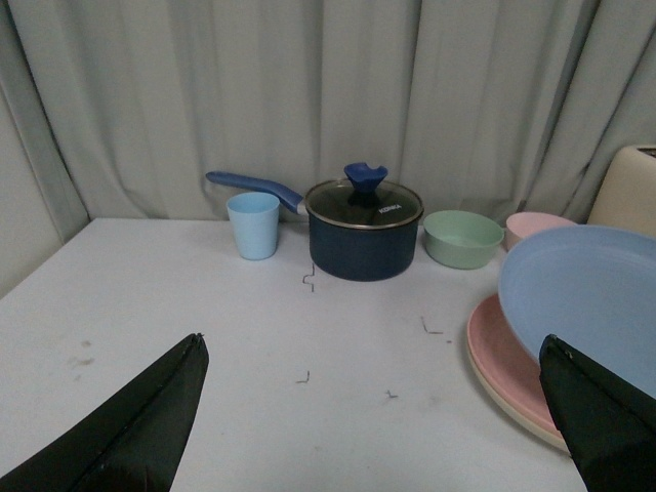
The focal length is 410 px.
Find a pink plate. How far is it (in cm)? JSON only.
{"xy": [502, 354], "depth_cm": 43.5}
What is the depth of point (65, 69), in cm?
55.1
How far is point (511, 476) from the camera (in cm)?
33.6
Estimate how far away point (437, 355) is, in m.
0.454
